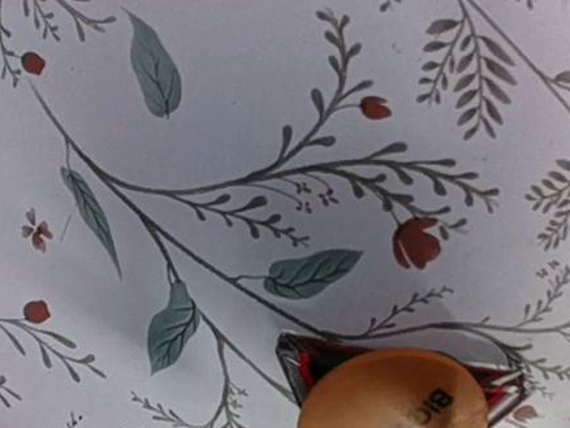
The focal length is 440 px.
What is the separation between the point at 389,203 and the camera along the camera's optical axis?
0.10 meters

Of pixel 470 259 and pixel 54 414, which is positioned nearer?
pixel 470 259

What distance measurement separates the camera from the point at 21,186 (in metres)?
0.11

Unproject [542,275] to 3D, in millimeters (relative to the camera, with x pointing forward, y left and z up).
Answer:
(98, -65, -15)

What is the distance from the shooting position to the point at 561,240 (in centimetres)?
9.5

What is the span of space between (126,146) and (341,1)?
0.06m

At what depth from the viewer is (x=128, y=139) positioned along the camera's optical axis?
0.10m

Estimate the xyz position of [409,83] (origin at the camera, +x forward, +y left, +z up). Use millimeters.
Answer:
(92, -27, 29)

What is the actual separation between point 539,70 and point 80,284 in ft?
0.42

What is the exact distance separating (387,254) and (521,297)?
38 mm

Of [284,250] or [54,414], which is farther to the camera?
[54,414]

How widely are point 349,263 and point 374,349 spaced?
0.02 m

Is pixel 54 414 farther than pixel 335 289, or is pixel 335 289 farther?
pixel 54 414

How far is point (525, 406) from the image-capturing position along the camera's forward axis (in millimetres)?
107

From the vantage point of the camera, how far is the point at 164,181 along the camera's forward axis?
0.10 m

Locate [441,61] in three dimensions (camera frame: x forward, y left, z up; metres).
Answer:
(0.090, -0.034, 0.034)

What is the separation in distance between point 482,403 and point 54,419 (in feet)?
0.44

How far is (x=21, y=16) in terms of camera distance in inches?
3.80

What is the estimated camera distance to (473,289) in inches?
3.97

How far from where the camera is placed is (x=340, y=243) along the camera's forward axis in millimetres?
102

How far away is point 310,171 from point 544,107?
0.188ft
